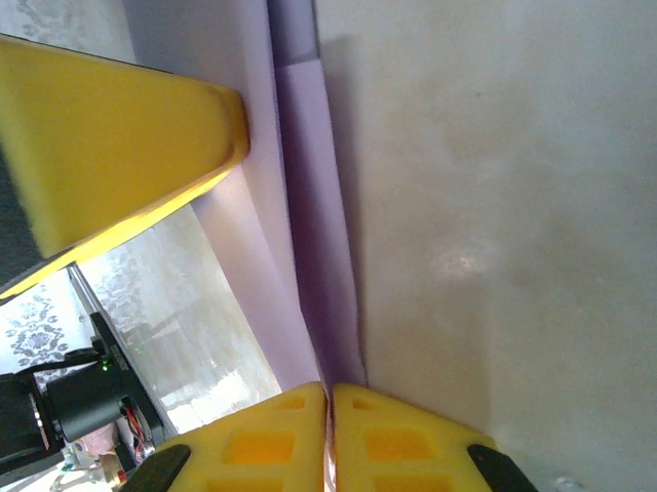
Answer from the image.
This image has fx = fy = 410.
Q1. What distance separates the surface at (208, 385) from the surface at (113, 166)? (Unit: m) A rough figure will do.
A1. 0.14 m

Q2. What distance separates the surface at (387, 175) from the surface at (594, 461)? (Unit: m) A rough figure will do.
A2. 0.05 m

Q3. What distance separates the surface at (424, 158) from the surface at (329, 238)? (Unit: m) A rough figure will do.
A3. 0.03 m

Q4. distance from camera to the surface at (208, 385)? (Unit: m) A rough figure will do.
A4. 0.19 m

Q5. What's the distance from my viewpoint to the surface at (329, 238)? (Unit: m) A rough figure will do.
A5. 0.08 m

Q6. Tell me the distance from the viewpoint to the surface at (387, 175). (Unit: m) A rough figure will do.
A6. 0.07 m

